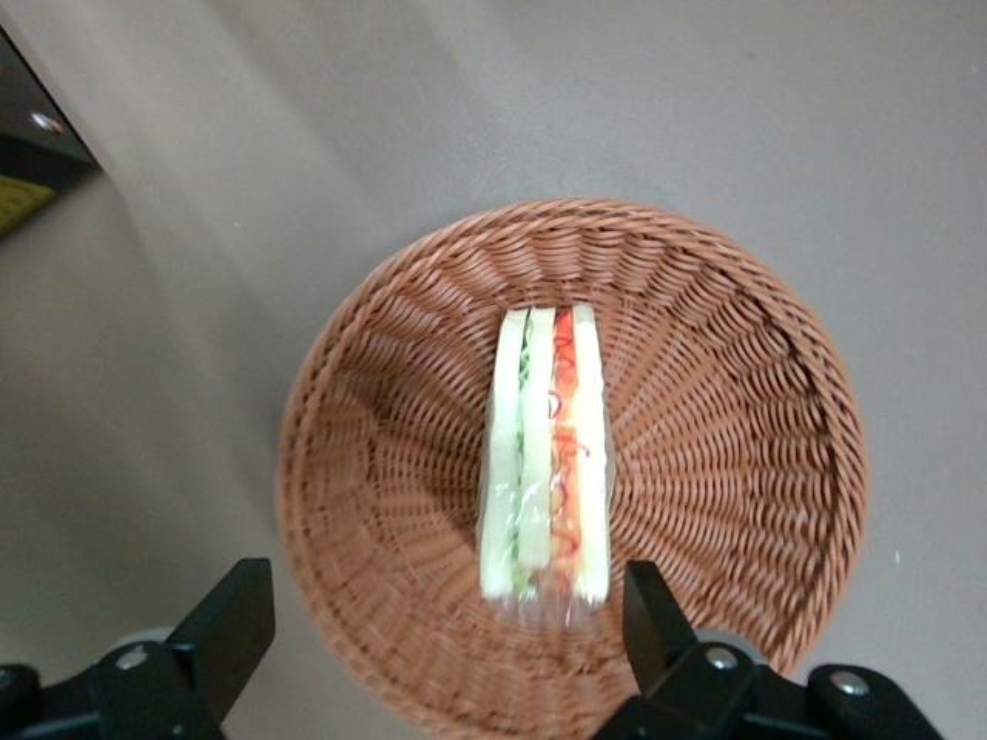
Operator: Ignoring the half of the frame that the part of the reddish-brown wicker basket at (741, 447) is missing from, which half remains to look at, right or left?
A: right
B: left
Robot: A
Operator: Which side edge, left or right, would the reddish-brown wicker basket at (741, 447) leave the frame through if it took the longest horizontal path out?
A: right
B: left
Robot: B
